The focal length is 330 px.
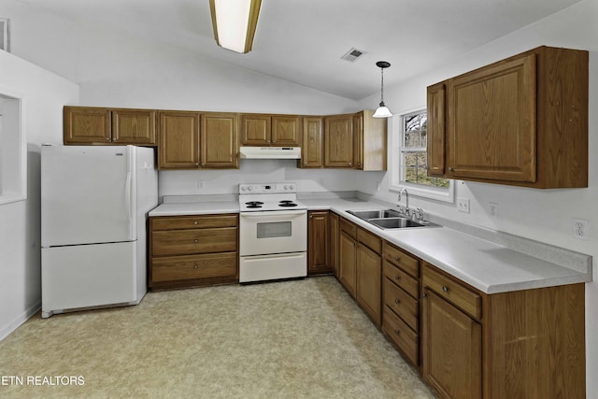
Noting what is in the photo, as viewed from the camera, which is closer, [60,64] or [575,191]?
[575,191]

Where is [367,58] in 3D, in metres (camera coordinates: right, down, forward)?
(0.64, -1.32, 3.08)

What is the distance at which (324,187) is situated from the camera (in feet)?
15.7

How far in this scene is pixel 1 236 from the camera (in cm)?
274

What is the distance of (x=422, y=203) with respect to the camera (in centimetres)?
318

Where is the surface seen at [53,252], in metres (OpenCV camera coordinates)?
(-2.32, 0.50, 3.12)

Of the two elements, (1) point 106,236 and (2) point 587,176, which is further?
(1) point 106,236

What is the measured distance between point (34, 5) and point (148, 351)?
3.92 metres

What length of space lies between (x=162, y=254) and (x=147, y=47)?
2555mm

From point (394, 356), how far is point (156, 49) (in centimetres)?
426

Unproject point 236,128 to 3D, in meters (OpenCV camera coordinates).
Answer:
(-0.77, -0.88, 4.09)

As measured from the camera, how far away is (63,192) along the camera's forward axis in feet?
10.1

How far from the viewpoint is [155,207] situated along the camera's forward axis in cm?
397

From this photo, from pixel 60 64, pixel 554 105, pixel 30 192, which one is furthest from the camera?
pixel 60 64

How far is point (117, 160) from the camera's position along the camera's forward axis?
10.5 ft

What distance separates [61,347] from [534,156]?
11.4 feet

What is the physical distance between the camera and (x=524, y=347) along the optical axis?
1.61 meters

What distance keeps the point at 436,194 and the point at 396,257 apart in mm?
883

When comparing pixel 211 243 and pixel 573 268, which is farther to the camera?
pixel 211 243

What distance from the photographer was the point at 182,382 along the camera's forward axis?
7.18ft

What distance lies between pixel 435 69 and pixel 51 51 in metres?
4.20

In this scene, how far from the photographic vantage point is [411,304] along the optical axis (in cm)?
223

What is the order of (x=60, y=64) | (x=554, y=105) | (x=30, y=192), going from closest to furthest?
(x=554, y=105) → (x=30, y=192) → (x=60, y=64)
